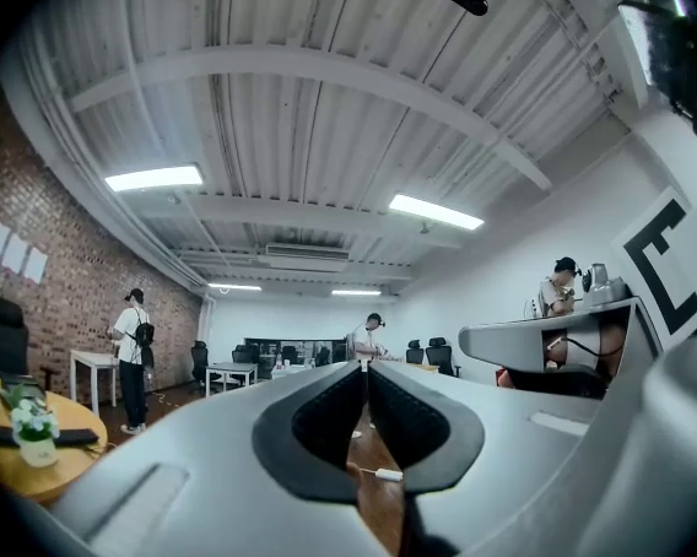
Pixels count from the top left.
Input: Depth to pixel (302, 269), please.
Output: It's about 3.73 m away.
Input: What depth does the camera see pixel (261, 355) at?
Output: Pixel (261, 355) sits about 4.87 m away.
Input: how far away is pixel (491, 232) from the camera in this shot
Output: 2.48 m, roughly.
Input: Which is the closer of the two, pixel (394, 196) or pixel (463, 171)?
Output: Pixel (394, 196) is the nearer one.
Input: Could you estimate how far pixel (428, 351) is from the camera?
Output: That's 3.42 m.
